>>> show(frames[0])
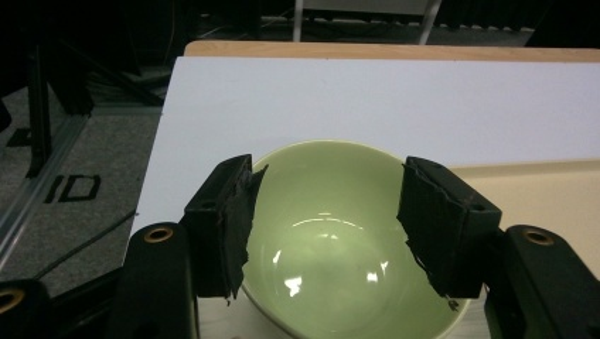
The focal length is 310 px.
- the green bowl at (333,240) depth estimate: 22.1 cm
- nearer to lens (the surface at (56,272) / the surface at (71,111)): The surface at (56,272)
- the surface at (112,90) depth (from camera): 127.9 cm
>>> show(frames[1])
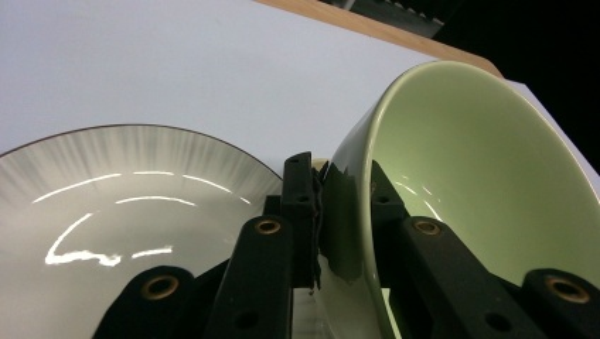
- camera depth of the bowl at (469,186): 17.6 cm
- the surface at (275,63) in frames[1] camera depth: 30.8 cm
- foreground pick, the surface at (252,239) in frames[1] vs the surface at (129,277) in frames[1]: The surface at (252,239) in frames[1]
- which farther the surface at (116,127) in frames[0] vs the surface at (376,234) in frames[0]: The surface at (116,127) in frames[0]
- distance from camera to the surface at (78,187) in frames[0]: 99.9 cm
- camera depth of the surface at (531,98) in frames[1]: 59.9 cm
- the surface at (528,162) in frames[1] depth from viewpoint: 16.0 cm
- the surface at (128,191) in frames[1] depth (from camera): 17.2 cm
